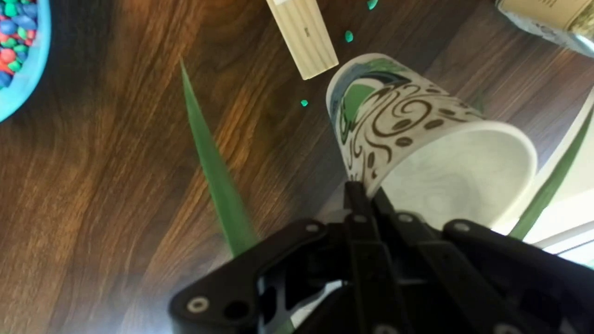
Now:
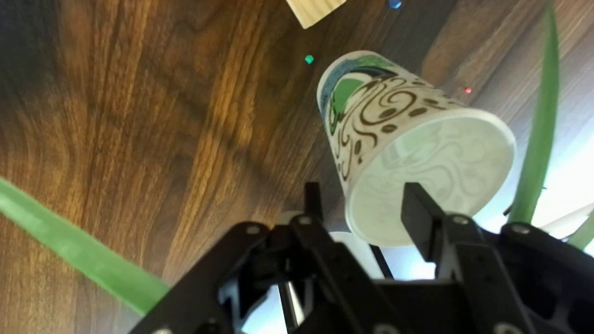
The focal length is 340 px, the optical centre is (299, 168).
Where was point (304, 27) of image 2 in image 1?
[303, 78]
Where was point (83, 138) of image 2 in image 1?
[104, 143]
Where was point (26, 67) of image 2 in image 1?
[71, 81]
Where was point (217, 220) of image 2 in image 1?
[204, 226]
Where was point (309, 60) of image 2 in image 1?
[304, 103]
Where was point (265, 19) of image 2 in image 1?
[273, 68]
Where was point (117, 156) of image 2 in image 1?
[129, 161]
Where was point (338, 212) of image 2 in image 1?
hidden
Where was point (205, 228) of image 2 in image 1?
[192, 231]
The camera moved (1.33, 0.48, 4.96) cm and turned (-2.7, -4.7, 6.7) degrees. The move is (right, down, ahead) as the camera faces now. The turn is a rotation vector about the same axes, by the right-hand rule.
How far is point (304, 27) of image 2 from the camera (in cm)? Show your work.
In image 1: (303, 78)
Lens distortion: small
With the camera's turn undone = (303, 78) rotated by (2.7, 4.7, -6.7) degrees = (319, 59)
Shift in y = 59 - 27 = 32 px
Pixels from centre = 59 - 168 = -109 px
Depth = (focal length * move down - pixels from centre * move ahead) / shift = (340 * 0.48 - (-109) * 4.96) / 32 = (163.2 - (-540.64)) / 32 = 703.84 / 32 = 22.0 cm
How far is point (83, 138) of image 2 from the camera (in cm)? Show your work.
In image 1: (104, 143)
Lens distortion: small
With the camera's turn undone = (104, 143) rotated by (2.7, 4.7, -6.7) degrees = (137, 149)
Shift in x = 137 - 83 = 54 px
Pixels from centre = 137 - 299 = -162 px
Depth = (focal length * move right - pixels from centre * move ahead) / shift = (340 * 1.33 - (-162) * 4.96) / 54 = (452.2 - (-803.52)) / 54 = 1255.72 / 54 = 23.3 cm
